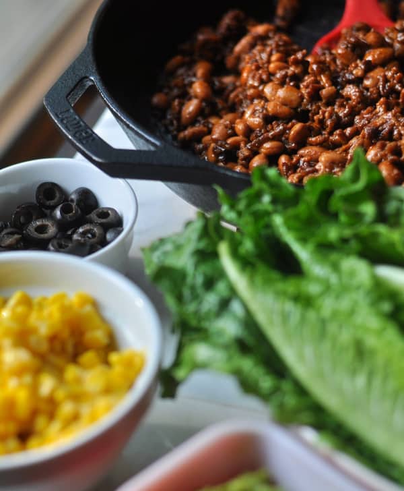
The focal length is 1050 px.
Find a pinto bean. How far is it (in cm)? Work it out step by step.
Position in the image: (379, 55)
Edge pixels: (363, 57), (393, 53)
Apparent size = sqrt((393 - 363)^2 + (57 - 53)^2) = 30 px
Physical size: about 1.4 cm
Distance from the camera = focal length * physical size / apparent size = 1050 * 1.4 / 30 = 49.0 cm
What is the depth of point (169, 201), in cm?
51.3
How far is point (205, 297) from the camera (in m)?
0.373
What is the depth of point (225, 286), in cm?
37.0
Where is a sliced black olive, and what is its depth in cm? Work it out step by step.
Position in the image: (69, 247)
Edge pixels: (48, 244), (89, 249)
Apparent size = sqrt((89 - 48)^2 + (249 - 244)^2) = 41 px
Physical size: about 1.7 cm
Distance from the camera = focal length * physical size / apparent size = 1050 * 1.7 / 41 = 43.5 cm
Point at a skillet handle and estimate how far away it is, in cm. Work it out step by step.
Position in the image: (120, 157)
Edge pixels: (49, 91), (224, 185)
Apparent size = sqrt((224 - 49)^2 + (185 - 91)^2) = 199 px
Physical size: about 7.9 cm
Distance from the camera = focal length * physical size / apparent size = 1050 * 7.9 / 199 = 41.7 cm
